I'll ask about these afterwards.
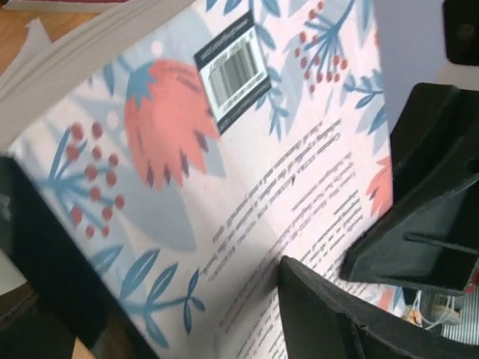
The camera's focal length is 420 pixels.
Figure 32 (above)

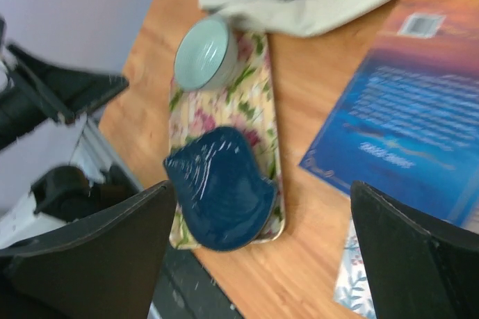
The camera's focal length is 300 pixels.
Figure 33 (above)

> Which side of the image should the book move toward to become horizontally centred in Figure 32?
Right
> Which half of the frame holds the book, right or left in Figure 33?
Right
